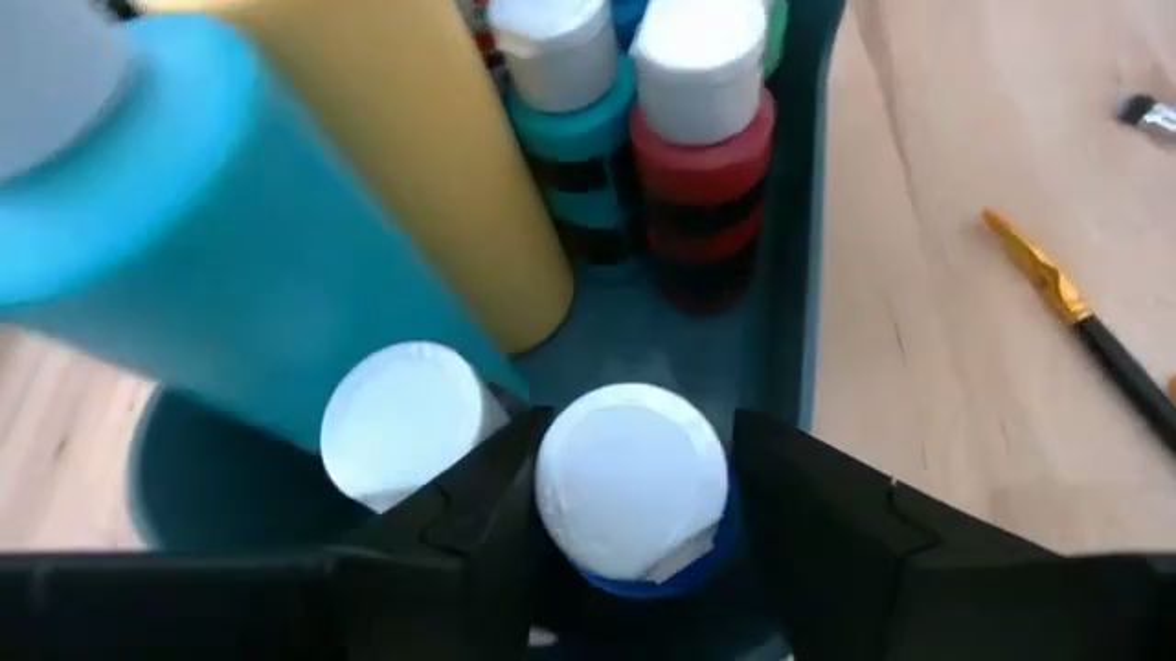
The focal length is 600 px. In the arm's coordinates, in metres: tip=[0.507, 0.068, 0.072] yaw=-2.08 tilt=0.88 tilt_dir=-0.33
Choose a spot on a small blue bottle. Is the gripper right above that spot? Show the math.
Small blue bottle: pixel (631, 481)
Going straight down, the gripper lands at: (647, 439)
Error right in the image ≈ 0.000 m
Error up in the image ≈ -0.015 m
Image right, in the arm's axes = (cos(yaw), sin(yaw)) = (cos(-2.08), sin(-2.08)) = (-0.487, -0.873)
Image up, in the arm's axes = (-sin(yaw), cos(yaw)) = (0.873, -0.487)
Move = error right × image right + error up × image up = 0.000 × (-0.487, -0.873) + (-0.015) × (0.873, -0.487) = (-0.013, 0.007) m
Goal = tip + move = (0.507, 0.068) + (-0.013, 0.007) = (0.494, 0.075) m
Length of the move = √((-0.013)² + 0.007²) = 0.015 m
Lined up (within 0.02 m)? 0.015 < 0.02, so yes
